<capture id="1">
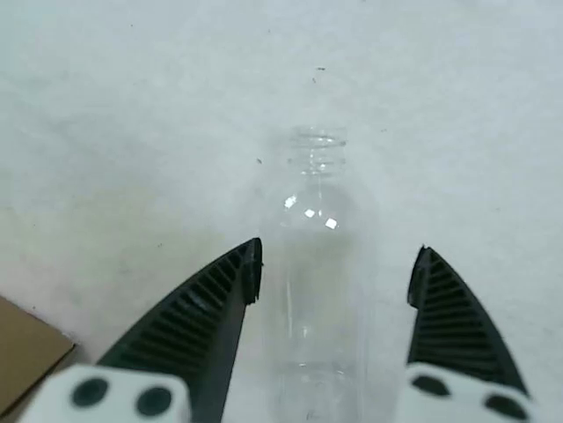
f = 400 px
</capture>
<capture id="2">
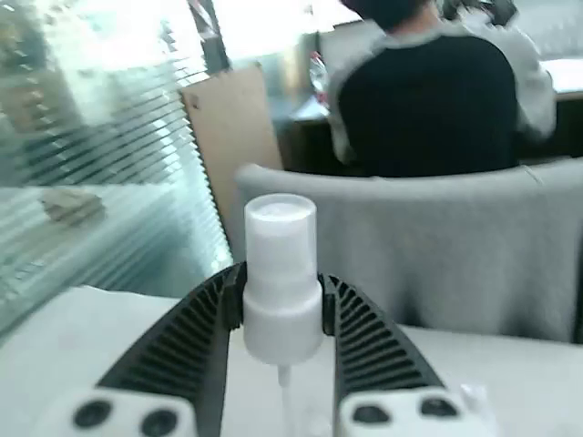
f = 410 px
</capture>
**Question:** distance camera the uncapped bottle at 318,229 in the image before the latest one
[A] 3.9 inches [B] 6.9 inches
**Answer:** B

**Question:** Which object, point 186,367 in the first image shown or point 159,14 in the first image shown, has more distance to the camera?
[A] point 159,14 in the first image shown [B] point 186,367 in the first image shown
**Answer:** A

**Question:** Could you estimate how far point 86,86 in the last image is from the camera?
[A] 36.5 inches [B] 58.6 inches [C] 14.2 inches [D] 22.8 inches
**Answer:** A

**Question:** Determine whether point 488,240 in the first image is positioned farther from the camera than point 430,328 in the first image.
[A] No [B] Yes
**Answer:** B

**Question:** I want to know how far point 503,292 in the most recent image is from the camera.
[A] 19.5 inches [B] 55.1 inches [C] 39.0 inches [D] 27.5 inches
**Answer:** A

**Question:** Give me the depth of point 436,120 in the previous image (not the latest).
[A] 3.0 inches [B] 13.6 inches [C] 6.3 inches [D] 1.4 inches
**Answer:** C

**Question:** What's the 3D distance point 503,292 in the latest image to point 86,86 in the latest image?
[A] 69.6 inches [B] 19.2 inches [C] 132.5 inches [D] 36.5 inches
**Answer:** D

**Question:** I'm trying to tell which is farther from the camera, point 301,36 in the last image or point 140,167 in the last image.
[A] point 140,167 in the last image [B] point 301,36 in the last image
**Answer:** B

